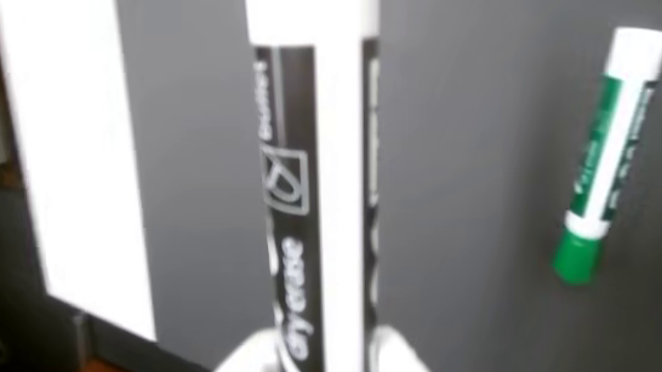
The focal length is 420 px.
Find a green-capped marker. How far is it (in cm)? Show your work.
Location: (609, 153)
Edges: (564, 280), (644, 28)
Size in pixels = sqrt((644 - 564)**2 + (280 - 28)**2) = 264 px
Physical size ~ 10.9 cm
Depth = focal length * physical size / size in pixels = 420 * 10.9 / 264 = 17.3 cm
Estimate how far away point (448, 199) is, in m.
0.223
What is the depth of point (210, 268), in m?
0.316
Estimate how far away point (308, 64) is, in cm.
6.1
